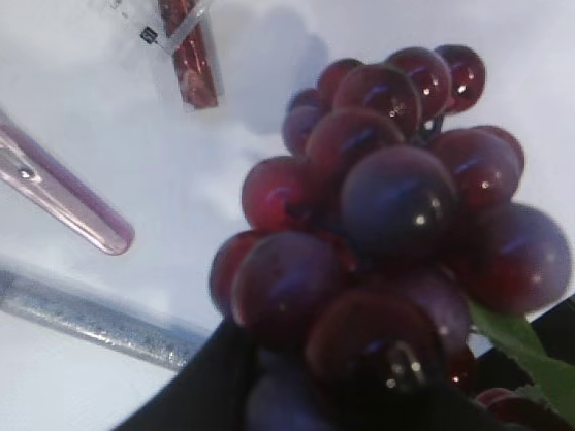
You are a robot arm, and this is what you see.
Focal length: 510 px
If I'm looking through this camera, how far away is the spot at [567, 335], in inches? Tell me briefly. Seen from the camera, the spot at [567, 335] lies at a depth of 11.3 in.
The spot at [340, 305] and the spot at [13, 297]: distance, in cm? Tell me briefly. The distance from the spot at [340, 305] to the spot at [13, 297] is 18.2 cm.
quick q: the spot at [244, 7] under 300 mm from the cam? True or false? true
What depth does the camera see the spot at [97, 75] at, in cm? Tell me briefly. From the viewpoint of this photo, the spot at [97, 75] is 20.6 cm away.
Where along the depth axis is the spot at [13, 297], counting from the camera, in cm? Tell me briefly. The camera sees the spot at [13, 297] at a depth of 21.6 cm.
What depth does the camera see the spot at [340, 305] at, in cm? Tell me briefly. The camera sees the spot at [340, 305] at a depth of 8.2 cm.
